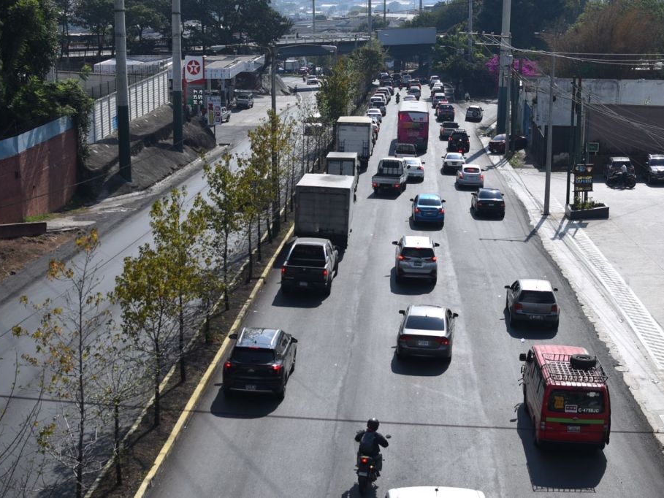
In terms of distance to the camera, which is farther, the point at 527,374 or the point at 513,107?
the point at 513,107

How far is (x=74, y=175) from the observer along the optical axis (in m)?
50.8

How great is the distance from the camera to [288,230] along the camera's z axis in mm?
44598

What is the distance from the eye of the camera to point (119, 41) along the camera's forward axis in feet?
170

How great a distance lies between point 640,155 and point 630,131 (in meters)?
2.34

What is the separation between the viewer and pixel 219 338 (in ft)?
93.2

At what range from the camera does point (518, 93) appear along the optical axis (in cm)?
7937

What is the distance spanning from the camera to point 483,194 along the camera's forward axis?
49.9 m

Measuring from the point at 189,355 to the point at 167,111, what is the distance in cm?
4743

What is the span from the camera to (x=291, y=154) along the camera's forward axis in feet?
164

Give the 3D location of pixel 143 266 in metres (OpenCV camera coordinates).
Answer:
(-4.03, 0.37, 19.54)

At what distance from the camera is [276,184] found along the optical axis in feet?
127

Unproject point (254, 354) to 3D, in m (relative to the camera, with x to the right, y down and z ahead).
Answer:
(-2.00, 2.73, 23.66)

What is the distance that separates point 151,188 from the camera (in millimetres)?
54784

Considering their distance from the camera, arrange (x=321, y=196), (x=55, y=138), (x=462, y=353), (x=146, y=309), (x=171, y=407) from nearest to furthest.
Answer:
(x=146, y=309) < (x=171, y=407) < (x=462, y=353) < (x=321, y=196) < (x=55, y=138)

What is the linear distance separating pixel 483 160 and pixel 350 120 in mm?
13524

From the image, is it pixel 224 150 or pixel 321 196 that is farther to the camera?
pixel 224 150

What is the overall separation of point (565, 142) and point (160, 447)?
56309 mm

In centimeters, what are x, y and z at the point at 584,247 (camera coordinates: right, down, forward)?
(1186, -5, 4330)

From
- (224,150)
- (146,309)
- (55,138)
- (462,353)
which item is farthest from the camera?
(224,150)

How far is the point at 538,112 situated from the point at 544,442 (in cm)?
6039

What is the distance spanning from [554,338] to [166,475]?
588 inches
